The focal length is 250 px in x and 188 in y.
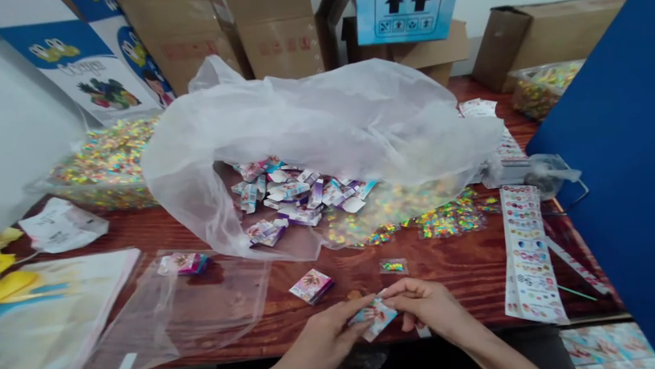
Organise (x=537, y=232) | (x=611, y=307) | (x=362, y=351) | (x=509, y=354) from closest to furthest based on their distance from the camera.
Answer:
(x=509, y=354) → (x=611, y=307) → (x=537, y=232) → (x=362, y=351)

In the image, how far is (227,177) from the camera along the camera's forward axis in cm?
69.6

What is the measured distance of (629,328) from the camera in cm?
30.6

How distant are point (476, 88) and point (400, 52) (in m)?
0.474

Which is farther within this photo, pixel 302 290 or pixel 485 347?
pixel 302 290

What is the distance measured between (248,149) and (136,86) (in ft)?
2.009

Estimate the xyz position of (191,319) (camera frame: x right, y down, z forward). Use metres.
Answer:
(-0.222, 0.291, 0.386)

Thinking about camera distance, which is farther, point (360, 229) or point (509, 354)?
point (360, 229)

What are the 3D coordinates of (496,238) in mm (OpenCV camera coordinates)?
(321, 133, 432)

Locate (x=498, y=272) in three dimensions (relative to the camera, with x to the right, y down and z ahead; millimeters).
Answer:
(290, 197, 374)

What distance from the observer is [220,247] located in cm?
44.3

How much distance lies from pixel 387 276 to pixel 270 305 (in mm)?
207

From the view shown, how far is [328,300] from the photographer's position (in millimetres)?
380

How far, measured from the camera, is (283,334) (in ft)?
1.127

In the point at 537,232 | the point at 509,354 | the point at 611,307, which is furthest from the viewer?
the point at 537,232

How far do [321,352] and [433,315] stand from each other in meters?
0.135

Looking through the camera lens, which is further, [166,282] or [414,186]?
[414,186]

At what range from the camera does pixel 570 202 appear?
0.439 m

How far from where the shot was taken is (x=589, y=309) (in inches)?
11.86

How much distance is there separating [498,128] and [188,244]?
2.368ft

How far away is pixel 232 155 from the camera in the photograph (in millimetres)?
487

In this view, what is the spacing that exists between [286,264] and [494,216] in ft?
1.420

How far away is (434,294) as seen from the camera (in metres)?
0.267
